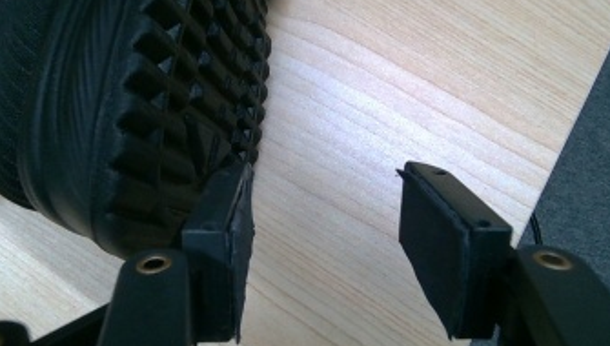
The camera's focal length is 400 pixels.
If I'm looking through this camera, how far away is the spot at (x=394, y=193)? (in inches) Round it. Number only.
7
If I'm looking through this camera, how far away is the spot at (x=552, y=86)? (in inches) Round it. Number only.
7
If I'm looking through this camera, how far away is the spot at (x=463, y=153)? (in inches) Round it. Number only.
7
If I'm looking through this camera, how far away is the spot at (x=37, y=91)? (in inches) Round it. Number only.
4
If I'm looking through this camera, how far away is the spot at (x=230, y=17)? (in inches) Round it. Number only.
5
